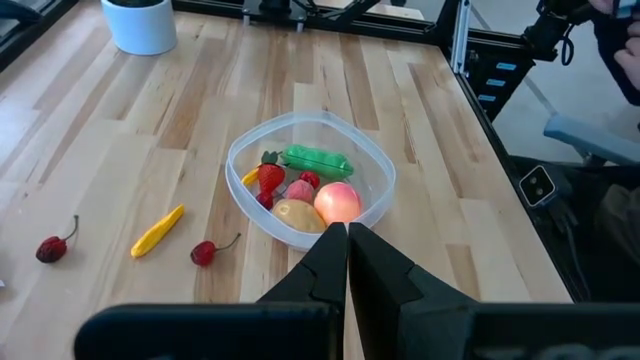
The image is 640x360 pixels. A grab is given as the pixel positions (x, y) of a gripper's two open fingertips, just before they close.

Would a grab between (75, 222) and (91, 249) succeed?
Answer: No

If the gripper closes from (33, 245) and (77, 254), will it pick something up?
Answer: Yes

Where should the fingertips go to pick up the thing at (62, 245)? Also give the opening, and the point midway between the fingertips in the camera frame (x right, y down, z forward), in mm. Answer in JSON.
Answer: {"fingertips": [[46, 272], [60, 233]], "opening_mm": 40, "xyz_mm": [-251, 65, 300]}

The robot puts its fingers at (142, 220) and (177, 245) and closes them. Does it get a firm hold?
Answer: Yes

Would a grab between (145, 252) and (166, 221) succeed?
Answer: No

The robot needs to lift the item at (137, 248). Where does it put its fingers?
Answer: [[148, 223], [173, 239]]

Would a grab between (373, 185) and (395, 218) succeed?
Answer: Yes

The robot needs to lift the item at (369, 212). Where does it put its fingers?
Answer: [[364, 174], [404, 194]]

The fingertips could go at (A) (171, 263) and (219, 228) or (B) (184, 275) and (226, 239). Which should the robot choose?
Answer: B

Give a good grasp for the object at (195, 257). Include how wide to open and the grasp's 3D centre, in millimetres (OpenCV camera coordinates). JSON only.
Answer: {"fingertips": [[192, 241], [216, 268]], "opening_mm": 40, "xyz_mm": [-118, 72, 322]}

